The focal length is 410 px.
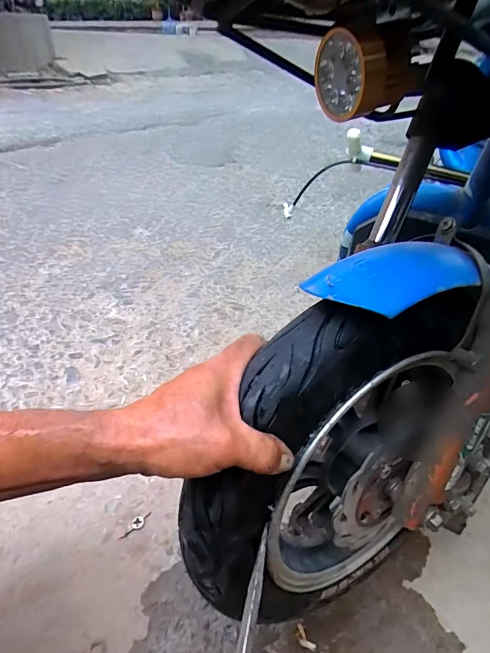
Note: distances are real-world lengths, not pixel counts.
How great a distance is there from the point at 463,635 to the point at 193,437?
1.774 feet

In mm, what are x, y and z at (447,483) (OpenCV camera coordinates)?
(172, 133, 345)

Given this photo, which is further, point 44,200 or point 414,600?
point 44,200

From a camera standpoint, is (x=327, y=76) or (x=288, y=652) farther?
(x=288, y=652)

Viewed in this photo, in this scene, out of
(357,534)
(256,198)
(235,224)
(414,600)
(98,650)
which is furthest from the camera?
(256,198)

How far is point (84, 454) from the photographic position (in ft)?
0.838

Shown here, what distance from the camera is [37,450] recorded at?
251 mm

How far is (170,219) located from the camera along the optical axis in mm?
1655

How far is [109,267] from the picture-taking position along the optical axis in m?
1.315

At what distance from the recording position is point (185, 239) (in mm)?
1525

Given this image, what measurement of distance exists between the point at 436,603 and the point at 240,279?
0.939 metres

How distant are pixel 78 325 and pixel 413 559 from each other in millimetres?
892

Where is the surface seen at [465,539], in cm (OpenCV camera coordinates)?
(34.5, 33.3, 63.5)

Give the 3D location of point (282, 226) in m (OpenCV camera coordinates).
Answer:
(0.151, -0.401, 1.621)

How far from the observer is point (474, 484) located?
17.00 inches

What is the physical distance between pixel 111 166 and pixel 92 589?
216.5 cm

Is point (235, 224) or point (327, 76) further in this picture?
point (235, 224)

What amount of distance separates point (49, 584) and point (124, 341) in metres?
0.560

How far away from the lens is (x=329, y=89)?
27.7cm

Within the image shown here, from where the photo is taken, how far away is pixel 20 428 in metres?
0.254

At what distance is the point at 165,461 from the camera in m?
0.258

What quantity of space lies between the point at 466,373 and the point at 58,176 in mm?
2212

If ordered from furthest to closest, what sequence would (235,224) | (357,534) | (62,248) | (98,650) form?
(235,224) → (62,248) → (98,650) → (357,534)
